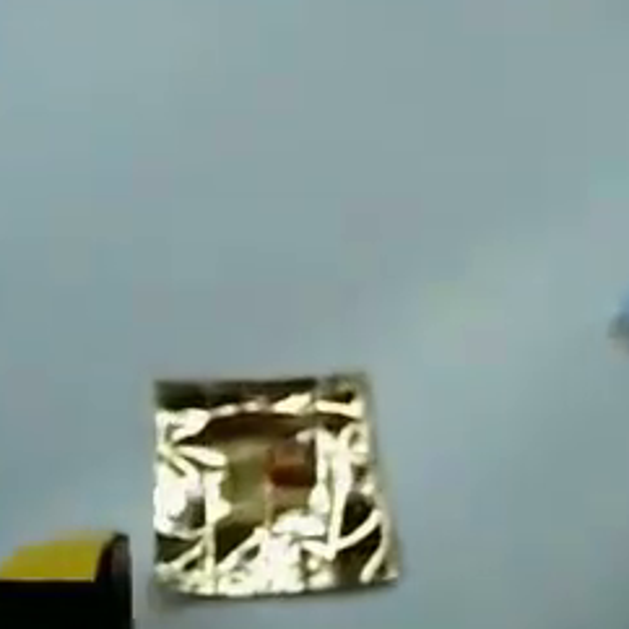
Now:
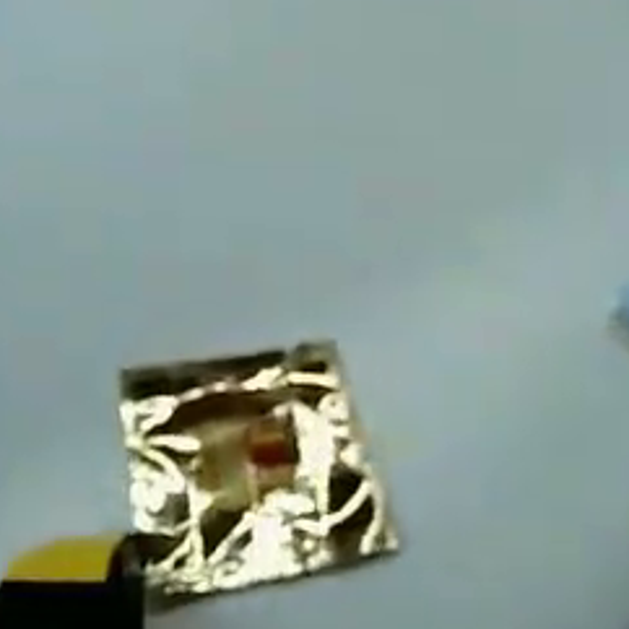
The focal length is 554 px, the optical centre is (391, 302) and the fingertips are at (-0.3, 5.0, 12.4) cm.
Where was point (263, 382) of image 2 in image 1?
[292, 407]
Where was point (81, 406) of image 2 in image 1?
[107, 425]
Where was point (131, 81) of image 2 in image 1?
[136, 114]
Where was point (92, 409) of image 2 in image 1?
[118, 427]
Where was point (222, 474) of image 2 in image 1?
[241, 489]
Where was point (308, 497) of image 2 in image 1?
[319, 521]
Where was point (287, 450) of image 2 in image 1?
[305, 474]
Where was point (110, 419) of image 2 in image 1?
[144, 426]
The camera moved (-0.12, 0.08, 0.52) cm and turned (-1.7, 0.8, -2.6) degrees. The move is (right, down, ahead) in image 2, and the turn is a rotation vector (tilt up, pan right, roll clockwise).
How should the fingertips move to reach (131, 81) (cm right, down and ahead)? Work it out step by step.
In image 1: (136, 114)
Lens distortion: too large to triangulate
Depth ≈ 23.0 cm
Right of the camera ≈ -12.6 cm
Down from the camera ≈ -10.6 cm
From the fingertips = (right, down, depth) - fingertips = (-12.6, -10.6, 23.0) - (-0.3, 5.0, 12.4) = (-12.3, -15.6, 10.6) cm
Between the fingers? no
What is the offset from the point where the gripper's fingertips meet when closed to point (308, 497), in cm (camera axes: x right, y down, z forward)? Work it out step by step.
In image 1: (319, 521)
Lens distortion: too large to triangulate
Depth ≈ 13.0 cm
Right of the camera ≈ -2.1 cm
Down from the camera ≈ 4.8 cm
From the fingertips = (right, down, depth) - fingertips = (-2.1, 4.8, 13.0) - (-0.3, 5.0, 12.4) = (-1.8, -0.2, 0.6) cm
Between the fingers? maybe
